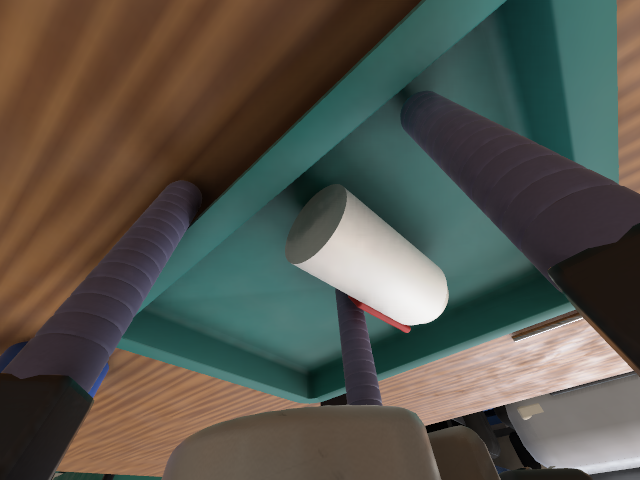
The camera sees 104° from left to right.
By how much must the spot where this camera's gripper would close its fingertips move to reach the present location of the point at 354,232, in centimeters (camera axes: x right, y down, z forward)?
(1.7, 1.5, -3.5)

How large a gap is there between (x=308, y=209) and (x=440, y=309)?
3.83 inches

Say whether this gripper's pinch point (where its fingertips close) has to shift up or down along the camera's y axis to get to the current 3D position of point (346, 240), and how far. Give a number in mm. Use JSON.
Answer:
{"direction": "down", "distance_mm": 18}

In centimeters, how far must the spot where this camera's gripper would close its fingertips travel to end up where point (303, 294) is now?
7.9

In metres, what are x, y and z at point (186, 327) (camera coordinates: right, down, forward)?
(-0.108, 0.071, 0.201)

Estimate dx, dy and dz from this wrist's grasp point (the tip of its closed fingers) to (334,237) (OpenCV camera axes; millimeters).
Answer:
(8, 17, -39)

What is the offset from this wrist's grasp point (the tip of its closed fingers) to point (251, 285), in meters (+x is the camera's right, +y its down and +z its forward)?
(-0.047, 0.051, 0.040)

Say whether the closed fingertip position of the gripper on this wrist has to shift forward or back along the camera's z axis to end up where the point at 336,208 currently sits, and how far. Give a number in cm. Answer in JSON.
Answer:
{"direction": "back", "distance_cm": 3.1}

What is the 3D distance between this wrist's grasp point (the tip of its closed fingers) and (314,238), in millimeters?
34

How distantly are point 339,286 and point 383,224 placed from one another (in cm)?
3.7

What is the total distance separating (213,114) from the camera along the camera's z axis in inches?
4.31

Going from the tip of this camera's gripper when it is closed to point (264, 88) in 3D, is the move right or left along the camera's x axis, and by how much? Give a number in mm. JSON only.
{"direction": "left", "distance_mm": 21}

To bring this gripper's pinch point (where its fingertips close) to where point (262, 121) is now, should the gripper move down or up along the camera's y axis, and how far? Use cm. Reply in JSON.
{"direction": "up", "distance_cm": 3.6}

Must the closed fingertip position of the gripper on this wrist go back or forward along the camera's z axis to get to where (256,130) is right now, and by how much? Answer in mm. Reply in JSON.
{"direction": "back", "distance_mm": 25}

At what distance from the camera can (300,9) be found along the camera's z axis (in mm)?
90

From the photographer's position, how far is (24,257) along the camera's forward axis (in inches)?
6.04

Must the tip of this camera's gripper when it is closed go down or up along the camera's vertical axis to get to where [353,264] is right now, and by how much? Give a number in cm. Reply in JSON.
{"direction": "down", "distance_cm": 2.9}

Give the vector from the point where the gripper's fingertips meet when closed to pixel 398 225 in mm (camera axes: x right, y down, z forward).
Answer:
(51, 9, 14)

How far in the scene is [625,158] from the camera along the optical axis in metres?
0.14
